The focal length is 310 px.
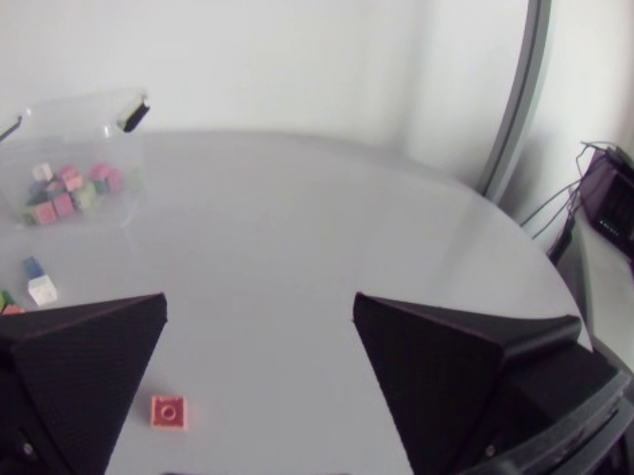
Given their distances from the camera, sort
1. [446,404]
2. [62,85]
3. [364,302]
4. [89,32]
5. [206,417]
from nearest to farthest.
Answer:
[446,404] < [364,302] < [206,417] < [89,32] < [62,85]

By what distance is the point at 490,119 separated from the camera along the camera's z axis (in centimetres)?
78.6

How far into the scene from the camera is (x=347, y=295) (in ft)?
1.27

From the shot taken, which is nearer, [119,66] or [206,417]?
[206,417]

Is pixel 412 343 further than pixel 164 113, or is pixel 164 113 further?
pixel 164 113

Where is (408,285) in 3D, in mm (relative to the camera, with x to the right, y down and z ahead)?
(129, 67, 413)

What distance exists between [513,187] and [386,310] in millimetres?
1177

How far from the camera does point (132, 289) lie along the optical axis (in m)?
0.33

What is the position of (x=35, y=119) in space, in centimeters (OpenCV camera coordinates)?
(-51.7, -22.3, 35.9)

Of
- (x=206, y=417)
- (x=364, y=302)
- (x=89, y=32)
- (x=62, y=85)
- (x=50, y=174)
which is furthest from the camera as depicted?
(x=62, y=85)

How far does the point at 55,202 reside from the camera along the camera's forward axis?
0.35 meters

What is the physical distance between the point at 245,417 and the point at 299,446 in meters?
0.06

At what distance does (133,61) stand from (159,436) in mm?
747

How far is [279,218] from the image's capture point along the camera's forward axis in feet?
1.58

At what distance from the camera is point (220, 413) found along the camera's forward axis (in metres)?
0.25

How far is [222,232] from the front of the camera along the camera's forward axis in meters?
0.44

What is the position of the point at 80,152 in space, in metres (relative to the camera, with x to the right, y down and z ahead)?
(-0.300, -0.109, 0.296)

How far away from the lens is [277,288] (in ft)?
1.24

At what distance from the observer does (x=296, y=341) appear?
0.33 m

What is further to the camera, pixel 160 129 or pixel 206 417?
pixel 160 129

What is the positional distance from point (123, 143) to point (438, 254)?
1.645ft

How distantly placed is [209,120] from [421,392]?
0.76 m

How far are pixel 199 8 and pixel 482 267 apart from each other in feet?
2.49
